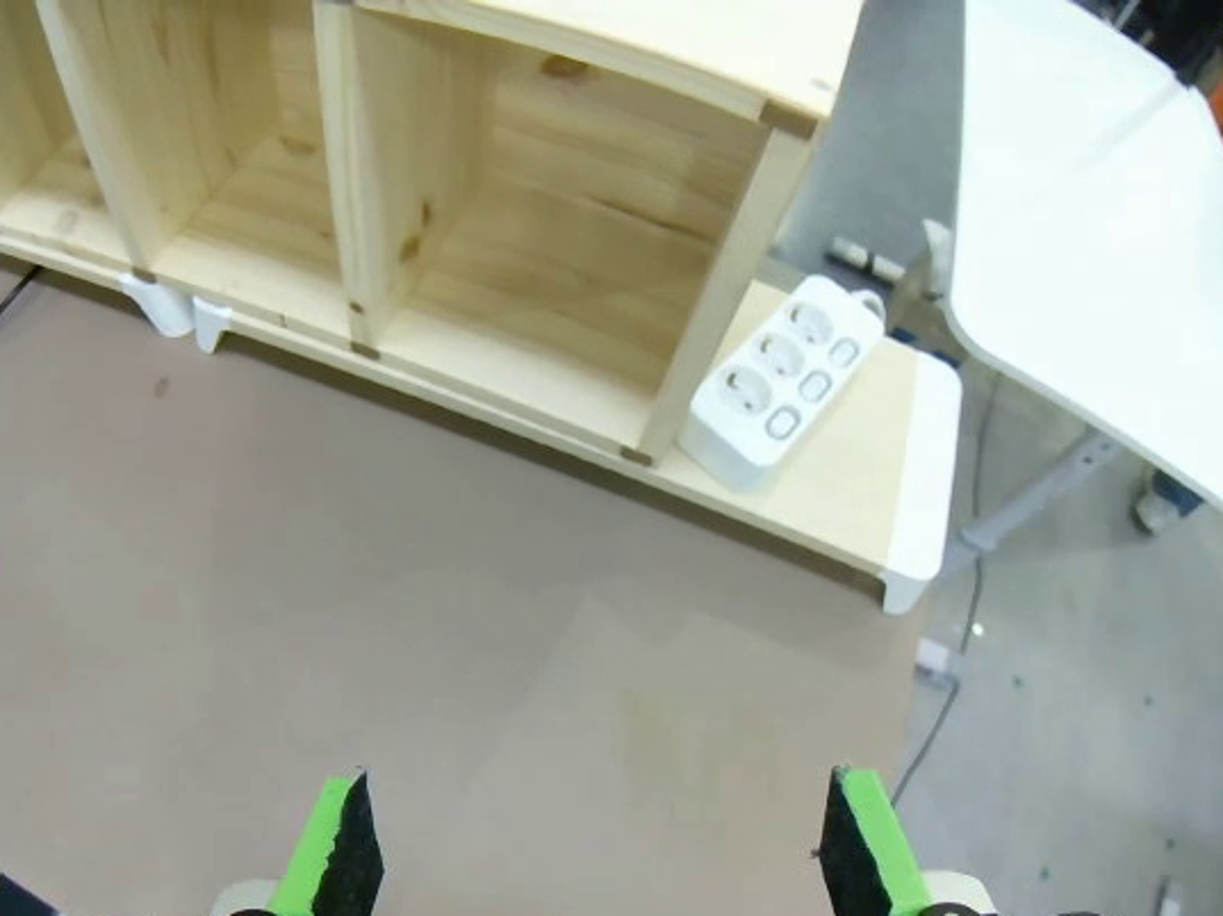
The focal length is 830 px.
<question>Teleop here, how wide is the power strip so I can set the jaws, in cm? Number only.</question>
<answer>7.2</answer>
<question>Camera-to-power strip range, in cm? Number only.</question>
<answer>52.8</answer>
